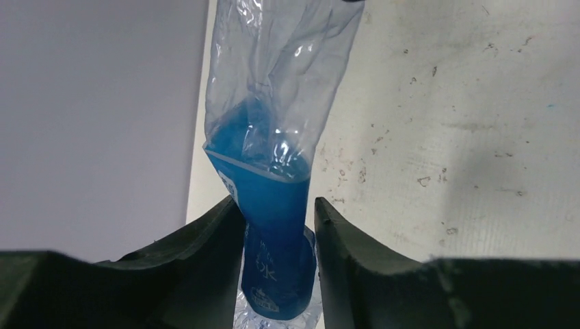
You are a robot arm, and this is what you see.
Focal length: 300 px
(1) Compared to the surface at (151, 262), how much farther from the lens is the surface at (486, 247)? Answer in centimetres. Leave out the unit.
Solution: 22.4
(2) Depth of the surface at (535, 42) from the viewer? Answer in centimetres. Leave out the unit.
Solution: 26.3
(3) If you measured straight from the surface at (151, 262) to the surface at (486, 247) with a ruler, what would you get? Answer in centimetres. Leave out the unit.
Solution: 32.2
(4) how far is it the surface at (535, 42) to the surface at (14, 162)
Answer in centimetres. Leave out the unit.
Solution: 74.6
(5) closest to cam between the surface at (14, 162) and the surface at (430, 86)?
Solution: surface at (430, 86)
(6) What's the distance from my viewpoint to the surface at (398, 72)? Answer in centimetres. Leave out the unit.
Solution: 35.5
